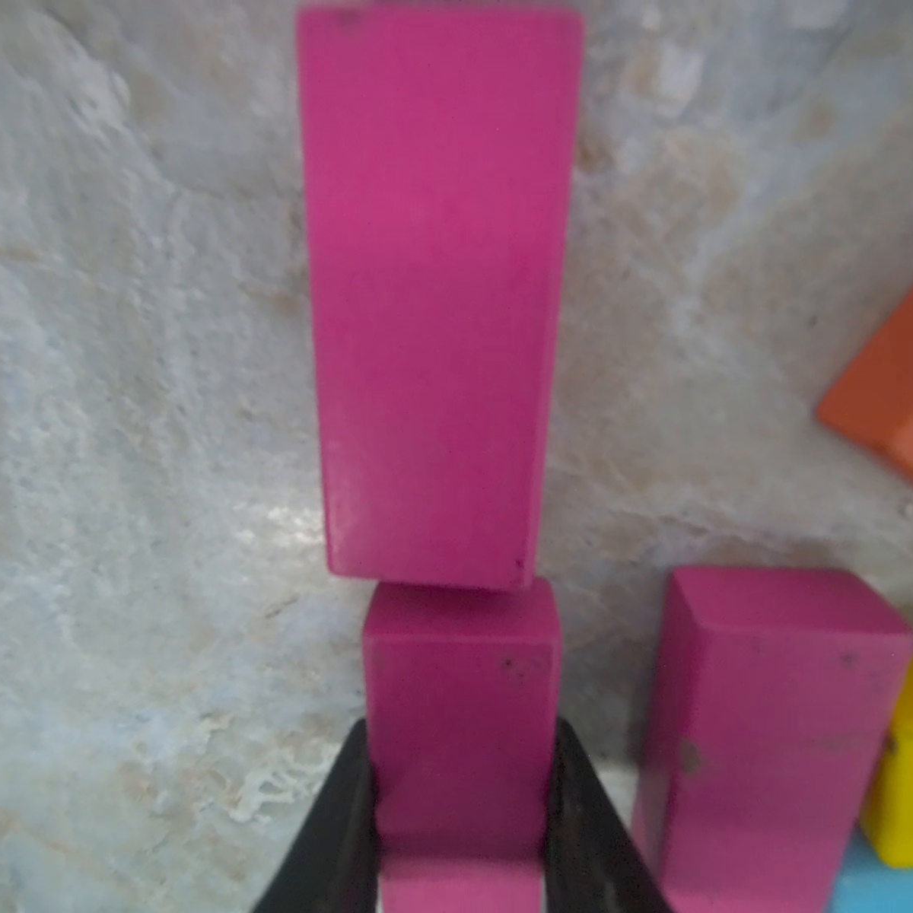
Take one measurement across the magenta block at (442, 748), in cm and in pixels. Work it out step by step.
True size ≈ 2.7 cm
Edge pixels: (368, 750), (552, 746)
Size in the image = √((552 − 368)² + (750 − 746)²) = 184 px
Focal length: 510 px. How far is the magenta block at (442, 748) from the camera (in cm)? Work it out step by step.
Distance = focal length × true size / size in the image = 510 × 2.7 / 184 = 7.5 cm
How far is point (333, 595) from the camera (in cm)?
9.0
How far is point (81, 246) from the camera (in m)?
0.075
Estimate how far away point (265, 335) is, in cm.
7.7
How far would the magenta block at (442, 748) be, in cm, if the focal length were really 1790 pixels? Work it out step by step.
Distance = focal length × true size / size in the image = 1790 × 2.7 / 184 = 26.3 cm
